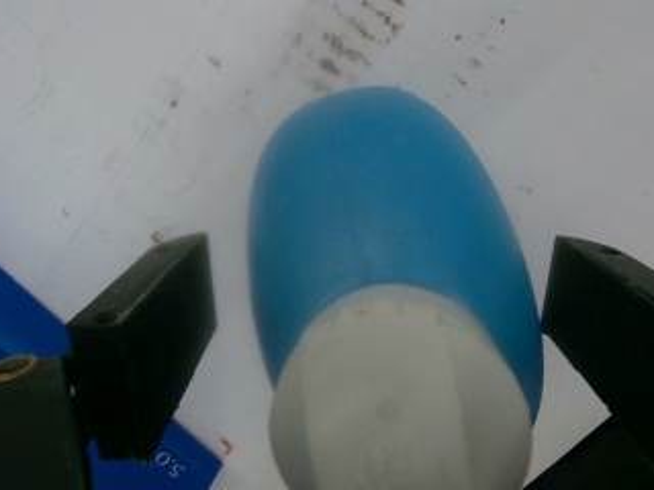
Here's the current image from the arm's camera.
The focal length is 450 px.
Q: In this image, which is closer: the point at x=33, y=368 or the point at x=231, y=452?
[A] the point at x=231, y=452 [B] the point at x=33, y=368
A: B
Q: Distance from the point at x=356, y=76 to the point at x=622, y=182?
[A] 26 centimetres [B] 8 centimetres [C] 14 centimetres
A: C
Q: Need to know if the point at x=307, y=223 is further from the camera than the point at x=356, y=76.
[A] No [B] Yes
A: A
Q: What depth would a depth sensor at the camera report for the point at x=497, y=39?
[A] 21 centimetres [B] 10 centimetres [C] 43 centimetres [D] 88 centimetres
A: A
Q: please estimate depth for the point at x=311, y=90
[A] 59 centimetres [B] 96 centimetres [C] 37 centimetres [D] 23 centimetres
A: D
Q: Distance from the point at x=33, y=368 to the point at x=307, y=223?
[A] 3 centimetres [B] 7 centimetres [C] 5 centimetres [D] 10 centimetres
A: C
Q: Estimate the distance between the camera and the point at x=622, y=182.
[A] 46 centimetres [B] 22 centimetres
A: B
